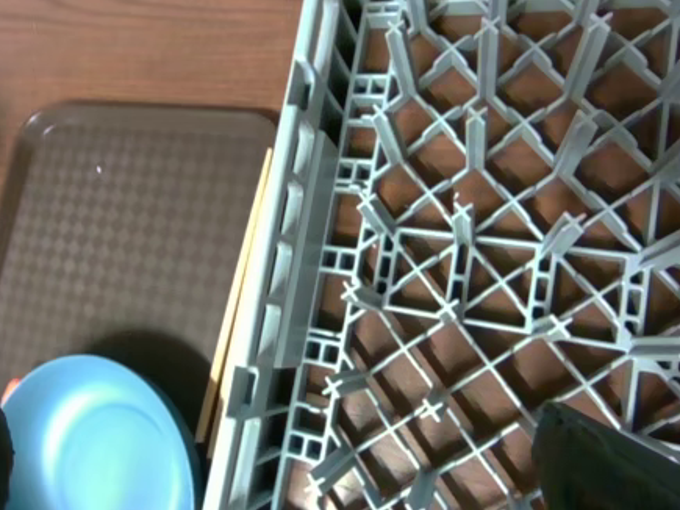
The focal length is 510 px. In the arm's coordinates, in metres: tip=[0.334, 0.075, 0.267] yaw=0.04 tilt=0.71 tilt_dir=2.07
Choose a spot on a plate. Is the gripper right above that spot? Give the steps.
Plate: pixel (105, 459)
Where the gripper would land: (421, 389)
Offset right in the picture ≈ -0.256 m
Offset up in the picture ≈ -0.063 m
Picture right, in the arm's axes = (cos(yaw), sin(yaw)) = (cos(0.04), sin(0.04)) = (0.999, 0.040)
Picture up, in the arm's axes = (-sin(yaw), cos(yaw)) = (-0.040, 0.999)
Move = offset right × picture right + offset up × picture up = -0.256 × (0.999, 0.040) + (-0.063) × (-0.040, 0.999) = (-0.253, -0.073) m
New position = tip + move = (0.334, 0.075) + (-0.253, -0.073) = (0.081, 0.002) m
Length of the move = √((-0.253)² + (-0.073)²) = 0.263 m
Lined up (within 0.02 m)? 0.263 ≥ 0.02, so no
